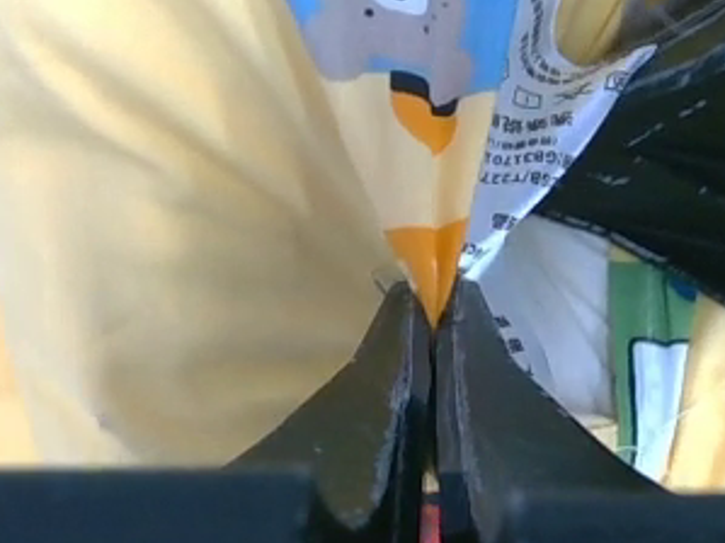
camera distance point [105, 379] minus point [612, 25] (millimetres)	33
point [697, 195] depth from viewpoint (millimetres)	172
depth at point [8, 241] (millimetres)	230
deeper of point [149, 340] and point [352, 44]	point [149, 340]
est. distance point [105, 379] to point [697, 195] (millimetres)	141
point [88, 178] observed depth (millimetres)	221
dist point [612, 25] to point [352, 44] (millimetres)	56
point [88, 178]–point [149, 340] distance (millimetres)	40
